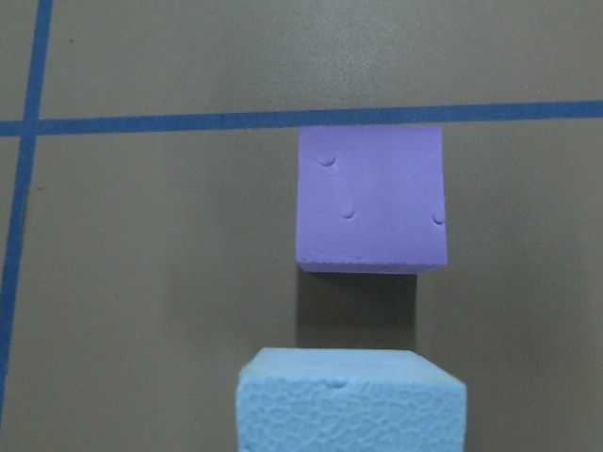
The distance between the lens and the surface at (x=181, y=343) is 21.0 centimeters.
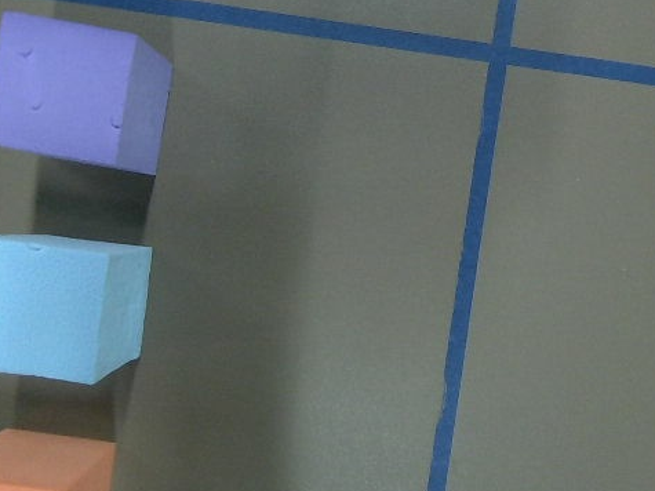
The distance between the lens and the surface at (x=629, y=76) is 34.1 centimeters.
